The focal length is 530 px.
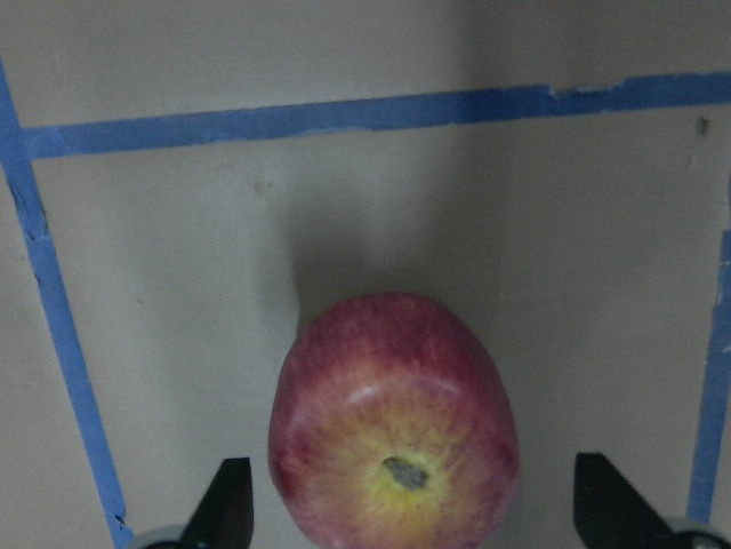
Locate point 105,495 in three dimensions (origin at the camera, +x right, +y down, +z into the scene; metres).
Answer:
(-0.109, 0.091, 0.219)

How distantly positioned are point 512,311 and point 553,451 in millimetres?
63

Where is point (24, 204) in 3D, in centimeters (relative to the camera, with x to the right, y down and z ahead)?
(-11.6, -2.5, 17.9)

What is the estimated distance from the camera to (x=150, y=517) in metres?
0.222

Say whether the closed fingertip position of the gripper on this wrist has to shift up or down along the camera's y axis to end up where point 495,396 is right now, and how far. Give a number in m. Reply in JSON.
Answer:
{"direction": "up", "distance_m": 0.024}

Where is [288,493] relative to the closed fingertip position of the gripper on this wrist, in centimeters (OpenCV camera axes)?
(-3.4, 0.0, -2.1)

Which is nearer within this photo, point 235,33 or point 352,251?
point 235,33

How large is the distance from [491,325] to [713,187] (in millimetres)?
85

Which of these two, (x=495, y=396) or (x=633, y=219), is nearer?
(x=495, y=396)

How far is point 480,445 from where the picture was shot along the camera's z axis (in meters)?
0.138

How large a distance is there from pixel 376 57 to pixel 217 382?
12.8 cm

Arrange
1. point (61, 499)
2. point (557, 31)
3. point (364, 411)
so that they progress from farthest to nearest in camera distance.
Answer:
point (61, 499), point (557, 31), point (364, 411)

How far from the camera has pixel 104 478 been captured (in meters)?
0.216

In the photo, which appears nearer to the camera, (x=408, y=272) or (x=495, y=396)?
(x=495, y=396)

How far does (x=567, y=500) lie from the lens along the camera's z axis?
215 mm

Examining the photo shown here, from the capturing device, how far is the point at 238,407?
8.02 inches

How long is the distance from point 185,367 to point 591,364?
0.493 feet

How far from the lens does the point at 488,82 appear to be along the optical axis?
164mm

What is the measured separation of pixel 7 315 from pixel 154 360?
55mm

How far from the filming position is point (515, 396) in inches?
7.85

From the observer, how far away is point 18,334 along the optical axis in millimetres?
195

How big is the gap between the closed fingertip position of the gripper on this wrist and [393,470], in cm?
2.5

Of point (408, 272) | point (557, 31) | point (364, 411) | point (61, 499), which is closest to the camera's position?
point (364, 411)

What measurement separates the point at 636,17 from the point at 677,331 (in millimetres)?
106

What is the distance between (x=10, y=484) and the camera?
218 millimetres

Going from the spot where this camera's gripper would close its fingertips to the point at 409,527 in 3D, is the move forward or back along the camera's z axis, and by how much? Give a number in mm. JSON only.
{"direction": "back", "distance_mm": 20}

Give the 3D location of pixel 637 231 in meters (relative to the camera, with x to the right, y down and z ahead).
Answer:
(0.090, -0.015, 0.178)
